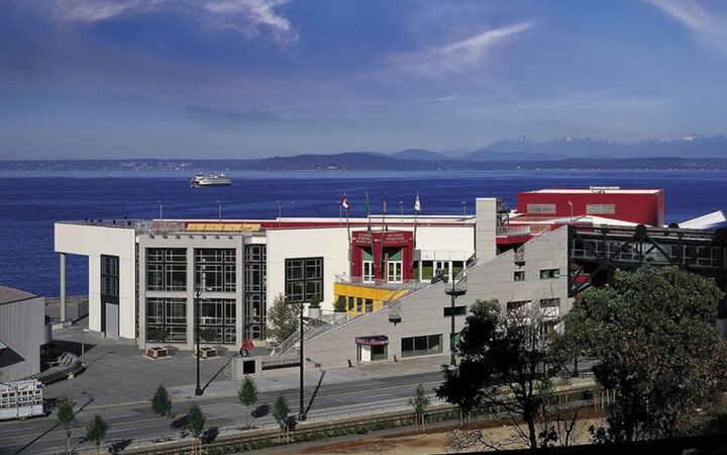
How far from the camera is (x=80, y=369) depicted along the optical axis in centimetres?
6850

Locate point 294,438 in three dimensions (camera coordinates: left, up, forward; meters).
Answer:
(3.60, -10.96, 49.22)

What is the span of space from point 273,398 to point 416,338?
18520mm

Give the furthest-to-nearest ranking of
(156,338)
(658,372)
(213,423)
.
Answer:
(156,338) > (213,423) > (658,372)

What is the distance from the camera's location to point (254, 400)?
172 feet

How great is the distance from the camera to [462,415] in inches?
1927

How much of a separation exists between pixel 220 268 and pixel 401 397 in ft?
85.3

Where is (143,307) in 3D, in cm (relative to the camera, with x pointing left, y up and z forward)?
(1856, -678, 7988)

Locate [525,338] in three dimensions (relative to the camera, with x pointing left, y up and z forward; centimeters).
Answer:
(-672, -459, 3922)

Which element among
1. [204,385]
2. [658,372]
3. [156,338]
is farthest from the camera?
[156,338]

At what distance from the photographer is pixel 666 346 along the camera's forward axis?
42.6 m

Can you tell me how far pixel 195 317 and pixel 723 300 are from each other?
4160cm

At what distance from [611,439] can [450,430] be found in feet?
62.9

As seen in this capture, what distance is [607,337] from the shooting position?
1721 inches

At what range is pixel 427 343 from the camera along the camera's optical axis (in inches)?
2990

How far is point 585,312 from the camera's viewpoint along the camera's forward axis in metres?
47.5

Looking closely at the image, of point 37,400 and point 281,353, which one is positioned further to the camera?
point 281,353

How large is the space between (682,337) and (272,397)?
27193 millimetres

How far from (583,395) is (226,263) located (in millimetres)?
33746

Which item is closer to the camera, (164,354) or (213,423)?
(213,423)

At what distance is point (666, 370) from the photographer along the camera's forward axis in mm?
41344

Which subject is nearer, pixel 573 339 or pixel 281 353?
pixel 573 339

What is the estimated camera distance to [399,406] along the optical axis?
55.9 m
